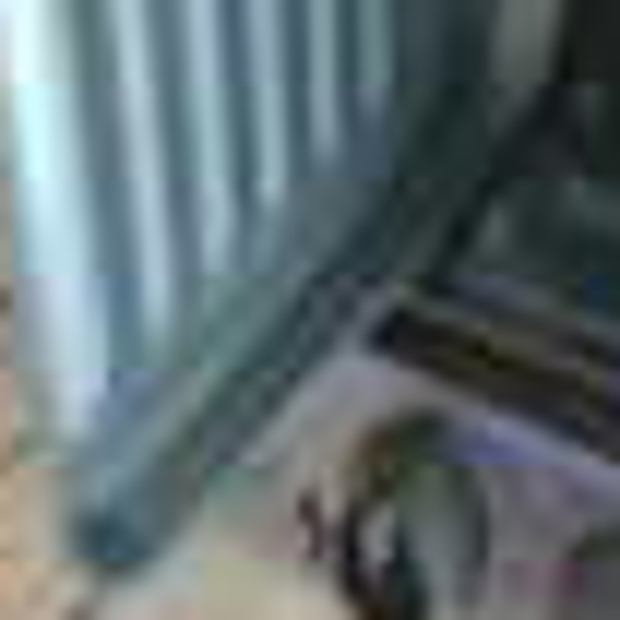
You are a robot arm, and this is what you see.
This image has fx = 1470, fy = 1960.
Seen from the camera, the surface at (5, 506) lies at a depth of 17.0 inches.
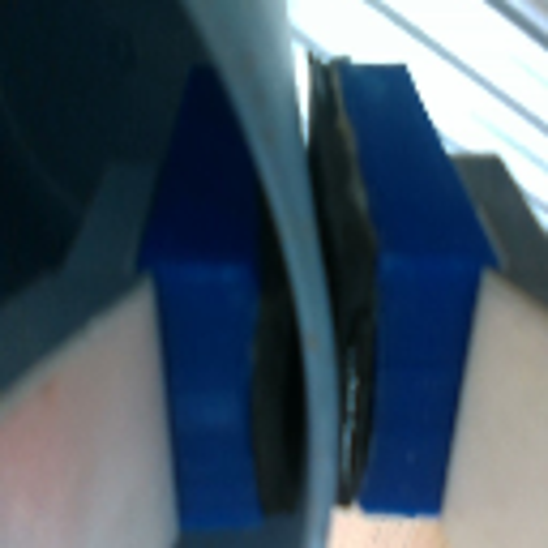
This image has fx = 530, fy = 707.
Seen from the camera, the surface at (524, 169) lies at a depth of 13.0 inches.
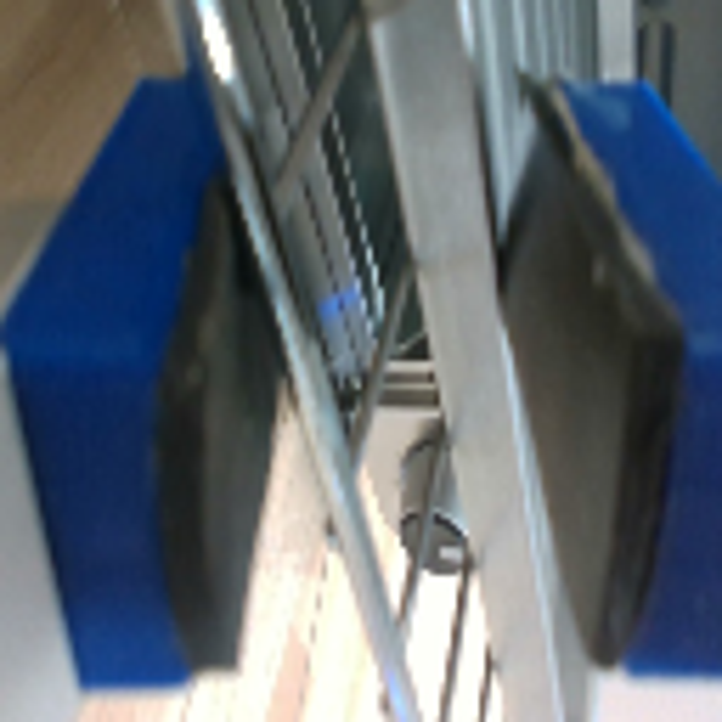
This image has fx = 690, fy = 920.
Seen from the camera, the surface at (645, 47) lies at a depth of 12.3 inches.
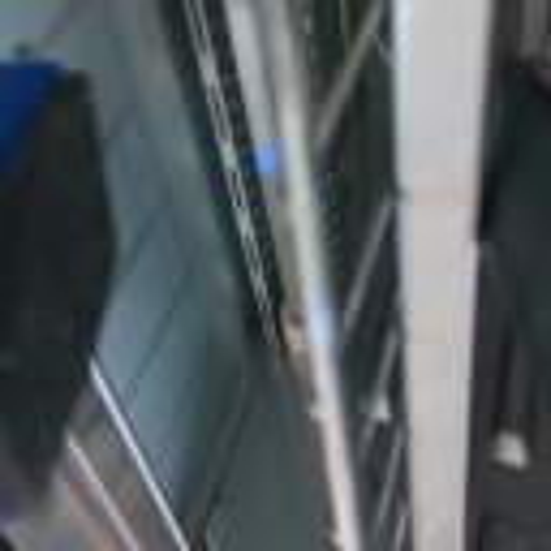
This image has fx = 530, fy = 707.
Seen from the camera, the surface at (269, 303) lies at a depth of 8.5 inches.
